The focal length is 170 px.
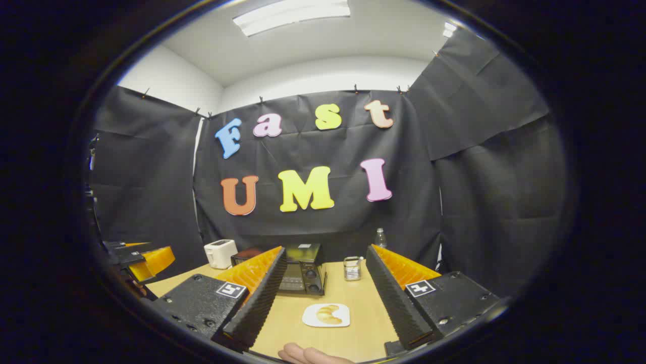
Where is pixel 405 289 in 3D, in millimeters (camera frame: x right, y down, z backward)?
(50, 73, -71)

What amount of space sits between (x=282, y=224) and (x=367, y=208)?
55.2cm

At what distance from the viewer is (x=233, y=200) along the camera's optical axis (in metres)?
1.040

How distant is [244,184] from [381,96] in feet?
4.369

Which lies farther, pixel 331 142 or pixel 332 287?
pixel 331 142

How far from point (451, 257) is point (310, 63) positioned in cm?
248.5

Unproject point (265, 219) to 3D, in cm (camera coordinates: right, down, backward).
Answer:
(-39.7, 25.5, -101.3)

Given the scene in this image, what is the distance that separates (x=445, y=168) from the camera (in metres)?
0.793

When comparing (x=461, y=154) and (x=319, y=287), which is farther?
(x=461, y=154)

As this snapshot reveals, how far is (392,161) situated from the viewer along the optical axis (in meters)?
0.992

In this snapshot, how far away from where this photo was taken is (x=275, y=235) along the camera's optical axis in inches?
38.86

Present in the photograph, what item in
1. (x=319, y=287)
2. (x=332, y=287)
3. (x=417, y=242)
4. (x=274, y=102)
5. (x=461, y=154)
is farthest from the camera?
(x=274, y=102)

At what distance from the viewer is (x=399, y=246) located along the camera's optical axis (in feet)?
2.969

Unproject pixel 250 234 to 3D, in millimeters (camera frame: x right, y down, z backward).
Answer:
(-518, 385, -995)

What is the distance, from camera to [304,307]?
40.2cm

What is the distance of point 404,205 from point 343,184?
42.5cm

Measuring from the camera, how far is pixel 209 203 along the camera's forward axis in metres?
1.027

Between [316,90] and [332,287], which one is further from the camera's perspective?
[316,90]

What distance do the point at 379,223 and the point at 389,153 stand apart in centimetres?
52.1

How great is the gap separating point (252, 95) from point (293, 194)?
1.366m

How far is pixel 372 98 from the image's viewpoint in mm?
1098

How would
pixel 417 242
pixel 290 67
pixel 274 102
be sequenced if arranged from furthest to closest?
pixel 290 67
pixel 274 102
pixel 417 242

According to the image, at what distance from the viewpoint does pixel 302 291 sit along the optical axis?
0.470 metres
